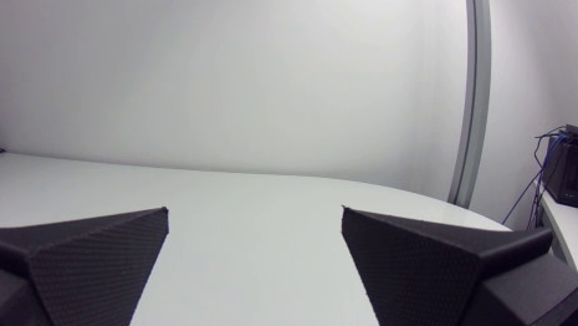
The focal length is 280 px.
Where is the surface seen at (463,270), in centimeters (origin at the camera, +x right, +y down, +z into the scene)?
(3.7, 2.3, 4.8)

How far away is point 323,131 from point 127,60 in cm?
60.0

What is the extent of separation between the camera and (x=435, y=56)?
0.765 m

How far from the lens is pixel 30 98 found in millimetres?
644

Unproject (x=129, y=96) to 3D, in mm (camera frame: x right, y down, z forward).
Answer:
(-451, -186, 699)

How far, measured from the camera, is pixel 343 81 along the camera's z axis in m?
0.759

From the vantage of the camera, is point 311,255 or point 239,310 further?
point 311,255

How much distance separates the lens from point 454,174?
662 mm

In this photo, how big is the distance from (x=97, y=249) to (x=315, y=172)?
777 mm

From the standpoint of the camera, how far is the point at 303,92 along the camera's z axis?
75.6 centimetres

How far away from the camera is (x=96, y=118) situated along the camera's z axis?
70.3 cm

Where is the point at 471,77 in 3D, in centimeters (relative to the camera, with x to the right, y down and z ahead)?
(46.2, -19.8, 57.6)

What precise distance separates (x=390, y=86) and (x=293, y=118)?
0.306 meters

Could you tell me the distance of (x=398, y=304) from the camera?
0.235 ft

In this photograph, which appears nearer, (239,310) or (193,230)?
(239,310)

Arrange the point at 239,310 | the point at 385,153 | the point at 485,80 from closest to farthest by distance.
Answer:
the point at 239,310
the point at 485,80
the point at 385,153

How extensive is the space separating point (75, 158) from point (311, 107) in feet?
2.522

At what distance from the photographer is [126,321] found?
0.073 m

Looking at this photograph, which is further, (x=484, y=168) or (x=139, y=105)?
(x=484, y=168)

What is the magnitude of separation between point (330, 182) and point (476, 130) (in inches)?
16.31

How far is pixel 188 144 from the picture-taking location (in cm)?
76.1

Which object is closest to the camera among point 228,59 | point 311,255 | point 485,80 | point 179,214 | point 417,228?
point 417,228

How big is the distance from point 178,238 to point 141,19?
0.612 m
